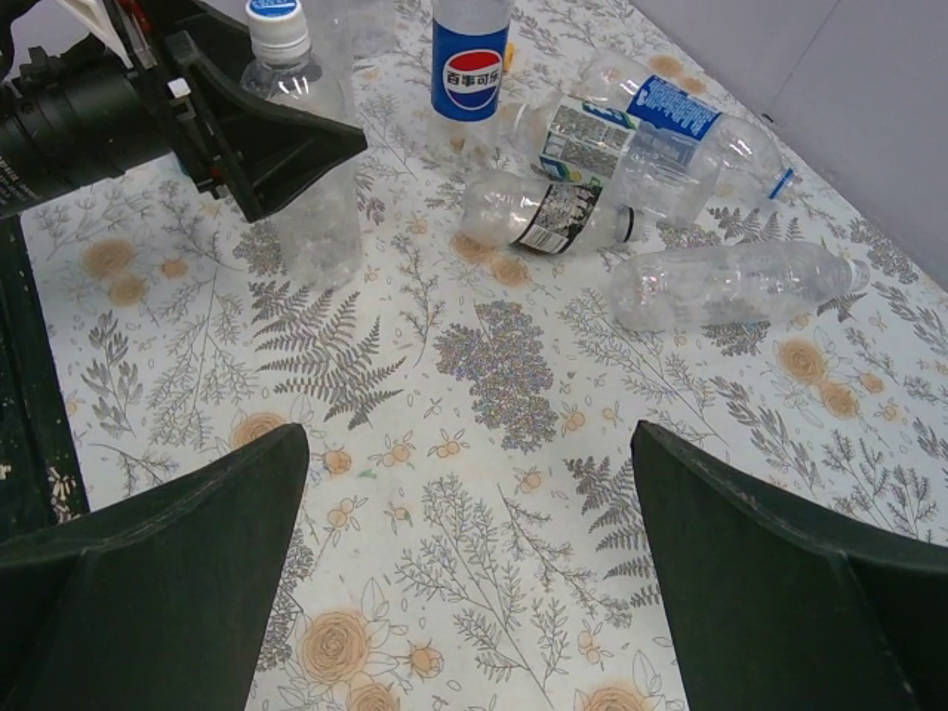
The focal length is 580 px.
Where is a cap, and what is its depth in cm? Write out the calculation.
Pixel: (277, 25)
Opposite edges: (250, 34), (307, 24)
Span in pixels = sqrt((307 - 250)^2 + (34 - 24)^2) = 58 px
Actual span: about 3.1 cm
Distance = focal length * actual span / span in pixels = 580 * 3.1 / 58 = 31.0 cm
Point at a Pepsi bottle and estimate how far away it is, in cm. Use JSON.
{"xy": [471, 28], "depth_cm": 41.9}
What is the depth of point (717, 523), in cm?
9.7
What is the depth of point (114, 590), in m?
0.07
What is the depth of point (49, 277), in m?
0.46
